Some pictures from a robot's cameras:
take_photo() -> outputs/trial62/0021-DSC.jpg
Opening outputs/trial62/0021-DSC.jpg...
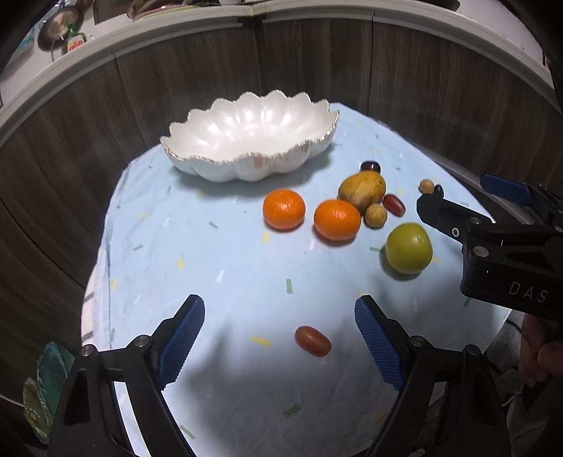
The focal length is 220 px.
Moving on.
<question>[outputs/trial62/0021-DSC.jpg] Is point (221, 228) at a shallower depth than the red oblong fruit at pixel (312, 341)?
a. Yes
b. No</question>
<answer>b.</answer>
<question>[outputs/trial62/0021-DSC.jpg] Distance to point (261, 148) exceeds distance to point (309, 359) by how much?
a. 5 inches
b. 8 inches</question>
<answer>b.</answer>
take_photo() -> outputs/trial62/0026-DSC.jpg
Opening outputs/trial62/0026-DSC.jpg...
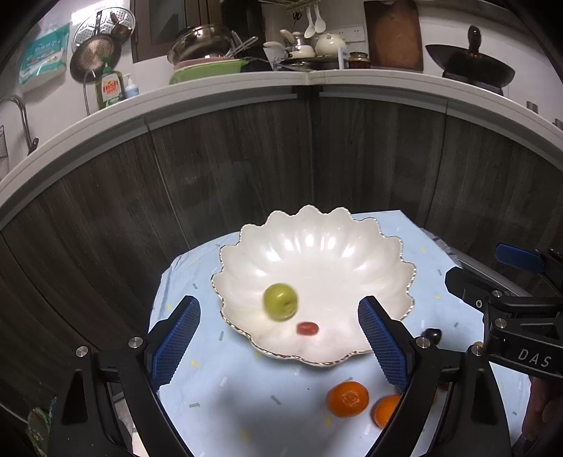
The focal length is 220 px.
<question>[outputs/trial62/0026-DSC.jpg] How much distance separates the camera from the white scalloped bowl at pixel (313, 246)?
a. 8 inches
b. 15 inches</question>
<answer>b.</answer>
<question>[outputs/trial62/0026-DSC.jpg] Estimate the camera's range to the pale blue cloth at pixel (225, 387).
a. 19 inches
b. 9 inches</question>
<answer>b.</answer>
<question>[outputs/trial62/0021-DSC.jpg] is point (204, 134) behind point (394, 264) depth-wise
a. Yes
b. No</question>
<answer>a.</answer>
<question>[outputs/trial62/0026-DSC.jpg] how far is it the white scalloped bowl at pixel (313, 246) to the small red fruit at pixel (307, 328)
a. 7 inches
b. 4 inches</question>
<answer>a.</answer>
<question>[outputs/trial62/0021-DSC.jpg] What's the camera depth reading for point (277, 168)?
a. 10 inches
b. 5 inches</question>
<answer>a.</answer>
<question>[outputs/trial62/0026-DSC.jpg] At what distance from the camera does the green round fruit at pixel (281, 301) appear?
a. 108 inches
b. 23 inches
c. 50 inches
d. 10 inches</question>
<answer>d.</answer>
